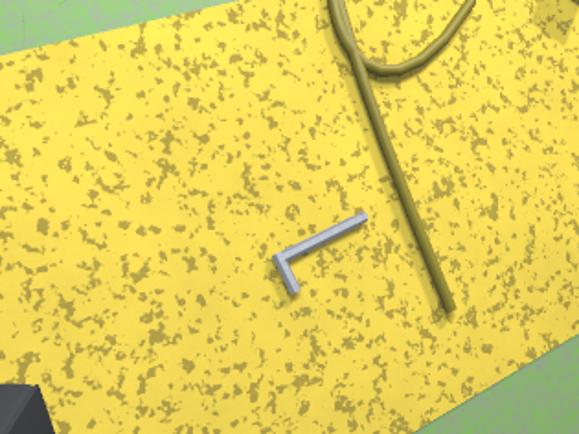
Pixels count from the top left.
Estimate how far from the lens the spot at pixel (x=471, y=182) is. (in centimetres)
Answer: Approx. 33.6 centimetres.
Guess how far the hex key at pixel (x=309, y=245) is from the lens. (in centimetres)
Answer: Approx. 29.3 centimetres.
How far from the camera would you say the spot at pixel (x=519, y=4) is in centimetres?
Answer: Approx. 37.3 centimetres.
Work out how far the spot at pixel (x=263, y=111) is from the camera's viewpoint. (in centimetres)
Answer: Approx. 30.7 centimetres.
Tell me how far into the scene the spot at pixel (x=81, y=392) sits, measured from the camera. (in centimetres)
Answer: Approx. 25.4 centimetres.
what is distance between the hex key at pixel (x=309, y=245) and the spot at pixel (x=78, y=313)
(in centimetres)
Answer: Approx. 11.5 centimetres.
